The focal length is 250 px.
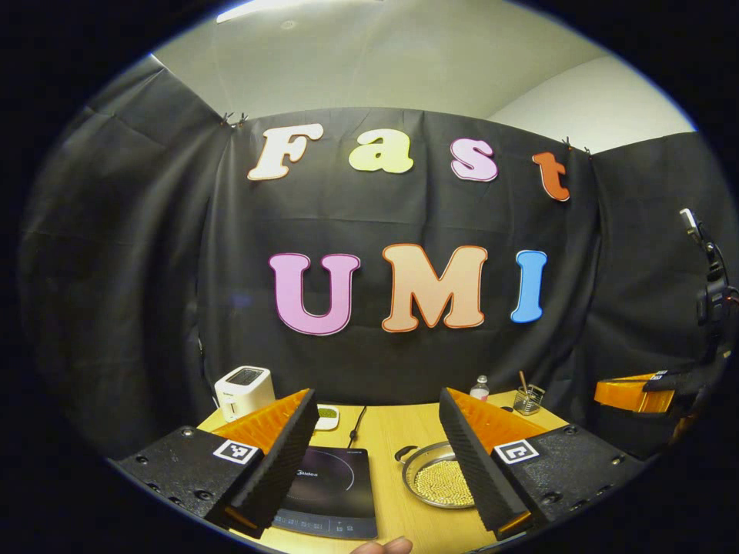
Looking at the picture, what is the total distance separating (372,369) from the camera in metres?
0.72

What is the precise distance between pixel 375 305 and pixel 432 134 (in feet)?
2.38

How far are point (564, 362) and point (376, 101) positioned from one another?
1.74 meters

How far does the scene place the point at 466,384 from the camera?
72.5 centimetres

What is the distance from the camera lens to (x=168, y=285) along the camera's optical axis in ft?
2.03

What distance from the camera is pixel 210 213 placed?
744 millimetres

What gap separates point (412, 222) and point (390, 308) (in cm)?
30.5

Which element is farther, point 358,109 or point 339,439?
point 358,109

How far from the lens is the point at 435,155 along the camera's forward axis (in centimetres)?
73.6

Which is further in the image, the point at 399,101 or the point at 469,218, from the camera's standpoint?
the point at 399,101

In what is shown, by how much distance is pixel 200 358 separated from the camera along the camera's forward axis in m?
0.71

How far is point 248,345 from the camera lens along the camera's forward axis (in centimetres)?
72.4

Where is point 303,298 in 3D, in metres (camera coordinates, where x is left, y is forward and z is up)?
(0.200, 0.727, -0.072)

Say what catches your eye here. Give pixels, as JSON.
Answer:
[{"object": "round steel pot", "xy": [433, 475]}, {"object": "black induction cooktop", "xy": [329, 493]}]

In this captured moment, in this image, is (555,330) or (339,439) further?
(555,330)

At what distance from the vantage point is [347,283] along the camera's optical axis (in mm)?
726

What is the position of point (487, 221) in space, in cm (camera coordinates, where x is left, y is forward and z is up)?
(-38.9, 72.9, 21.3)

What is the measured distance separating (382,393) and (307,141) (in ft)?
3.37
